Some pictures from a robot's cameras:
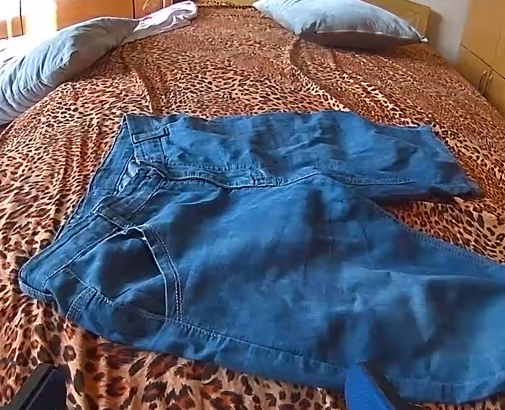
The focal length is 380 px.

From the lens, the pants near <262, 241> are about 0.434 m away.
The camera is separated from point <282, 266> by 0.415 m.
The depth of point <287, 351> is 0.338 m.
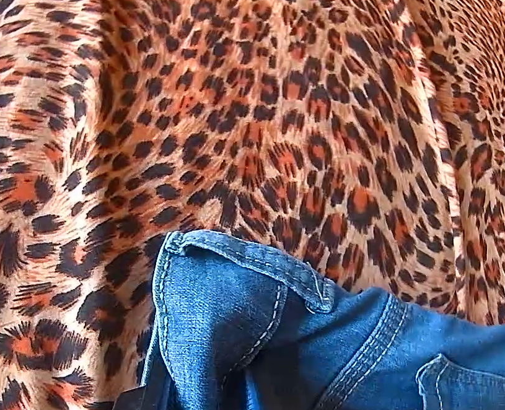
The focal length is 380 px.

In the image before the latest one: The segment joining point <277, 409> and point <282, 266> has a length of 0.159 m.
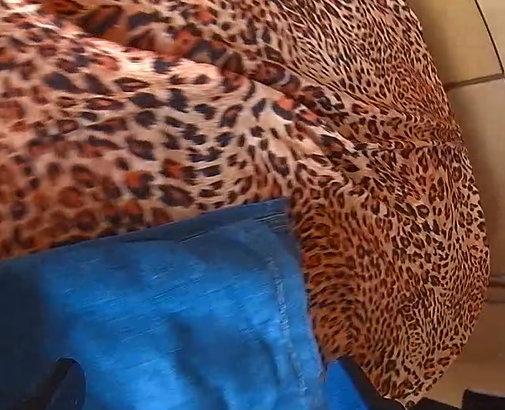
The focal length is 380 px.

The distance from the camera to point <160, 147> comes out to 0.219 m.
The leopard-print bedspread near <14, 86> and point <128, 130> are 0.071 m apart.
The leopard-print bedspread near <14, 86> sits 0.172 m from the camera.
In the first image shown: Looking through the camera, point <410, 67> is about 1.254 m away.
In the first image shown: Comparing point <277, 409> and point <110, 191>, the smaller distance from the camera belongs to point <277, 409>.
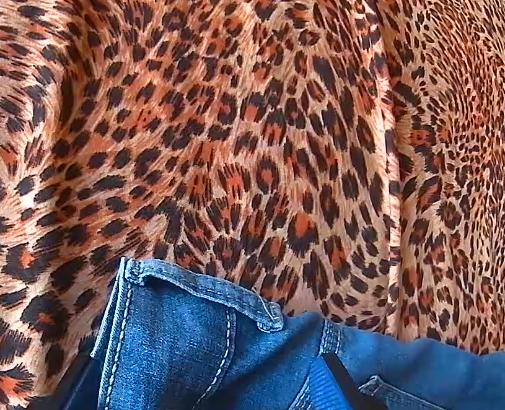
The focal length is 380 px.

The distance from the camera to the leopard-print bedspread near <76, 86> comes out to 0.143 m.
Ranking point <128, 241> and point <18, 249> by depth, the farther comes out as point <128, 241>.
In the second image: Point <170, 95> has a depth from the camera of 0.157 m.
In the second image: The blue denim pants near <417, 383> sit 0.123 m from the camera.
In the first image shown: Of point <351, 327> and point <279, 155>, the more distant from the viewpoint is point <279, 155>.
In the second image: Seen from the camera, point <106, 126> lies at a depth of 0.143 m.
